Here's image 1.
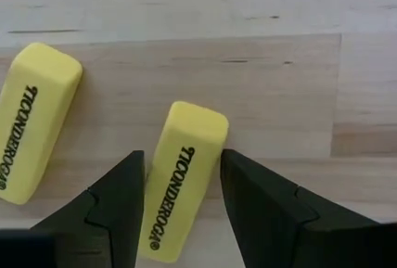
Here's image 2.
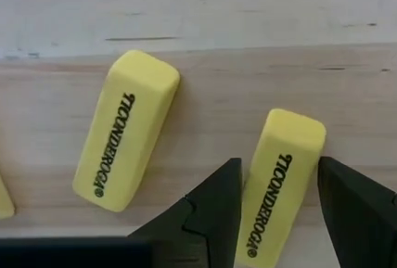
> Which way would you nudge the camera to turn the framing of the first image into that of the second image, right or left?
Left
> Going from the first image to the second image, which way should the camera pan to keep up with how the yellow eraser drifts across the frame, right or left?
Right
